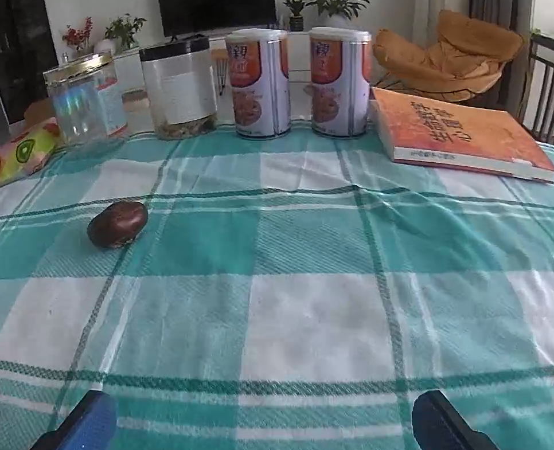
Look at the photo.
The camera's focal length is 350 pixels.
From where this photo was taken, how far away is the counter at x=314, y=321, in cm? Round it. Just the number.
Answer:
18
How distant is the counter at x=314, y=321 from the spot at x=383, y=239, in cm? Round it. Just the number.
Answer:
9
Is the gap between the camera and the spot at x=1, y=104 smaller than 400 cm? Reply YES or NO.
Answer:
YES
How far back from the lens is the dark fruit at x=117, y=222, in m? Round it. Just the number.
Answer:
0.23
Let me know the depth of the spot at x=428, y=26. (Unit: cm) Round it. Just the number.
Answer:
206
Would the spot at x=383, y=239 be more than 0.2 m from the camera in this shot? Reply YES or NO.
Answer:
YES
